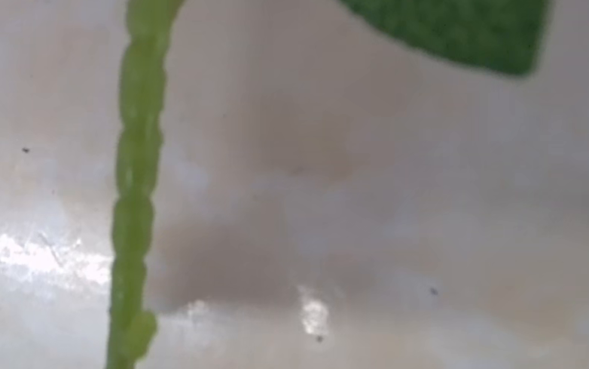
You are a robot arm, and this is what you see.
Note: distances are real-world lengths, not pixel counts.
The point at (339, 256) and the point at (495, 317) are thirty millimetres apart.
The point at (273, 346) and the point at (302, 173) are thirty-eight millimetres apart.
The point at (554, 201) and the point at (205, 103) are sixty-one millimetres apart.
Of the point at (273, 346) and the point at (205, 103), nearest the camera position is the point at (205, 103).
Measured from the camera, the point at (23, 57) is eighty-four millimetres away.
